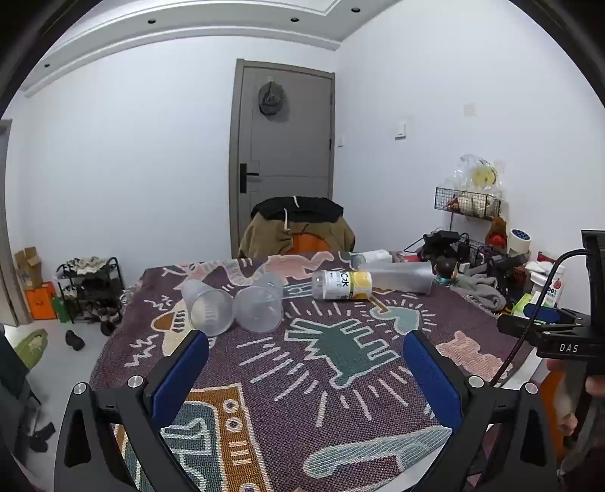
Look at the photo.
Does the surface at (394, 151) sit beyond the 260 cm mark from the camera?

no

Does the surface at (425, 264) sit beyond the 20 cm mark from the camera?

yes

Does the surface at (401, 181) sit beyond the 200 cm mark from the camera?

no

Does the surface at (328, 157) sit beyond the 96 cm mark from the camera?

yes

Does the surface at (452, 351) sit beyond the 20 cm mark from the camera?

yes

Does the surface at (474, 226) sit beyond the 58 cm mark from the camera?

yes

